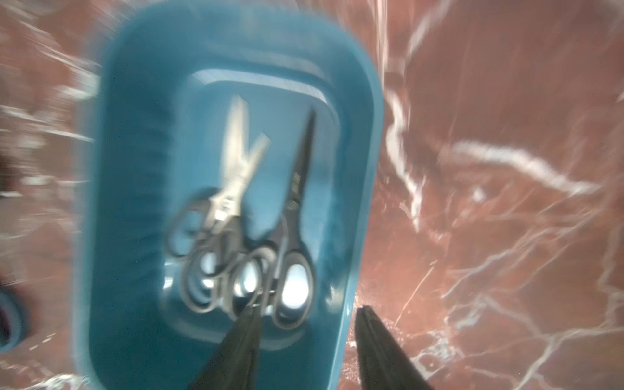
### Is 8 centimetres more than the distance from the fingertips to the scissors at (x=287, y=291)?
No

